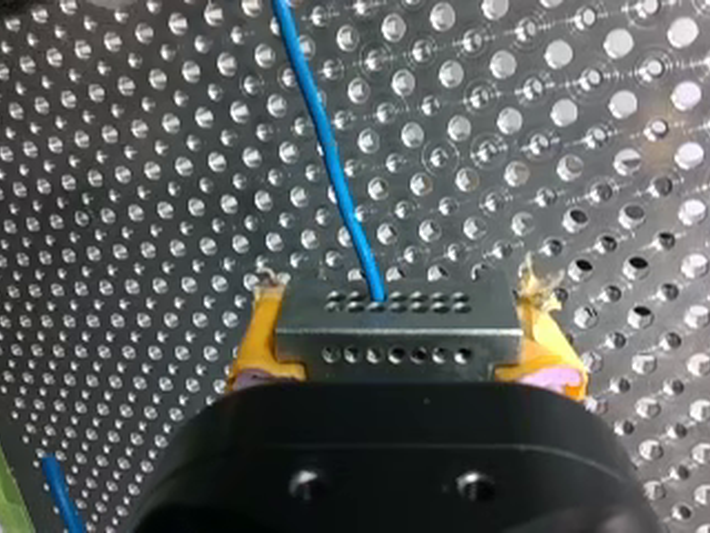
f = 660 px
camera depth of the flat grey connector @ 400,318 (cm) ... 12
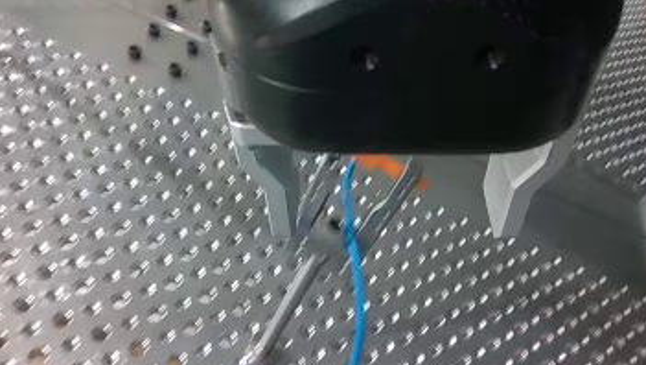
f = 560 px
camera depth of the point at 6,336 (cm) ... 27
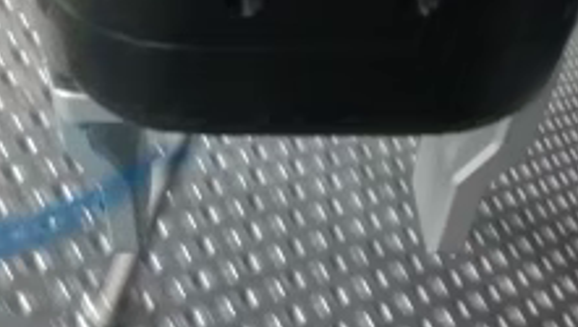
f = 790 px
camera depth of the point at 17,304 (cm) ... 25
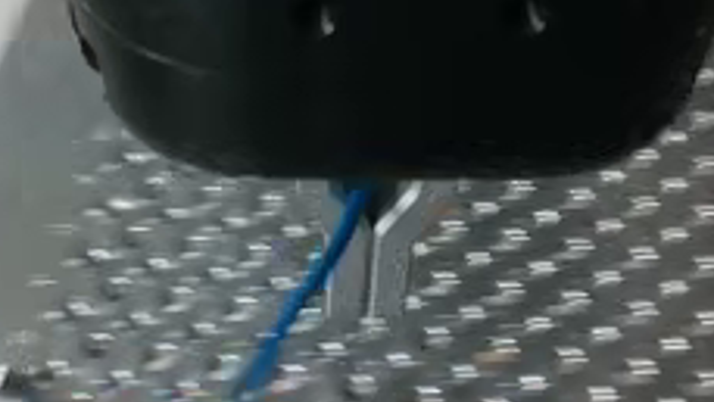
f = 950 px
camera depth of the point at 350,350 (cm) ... 29
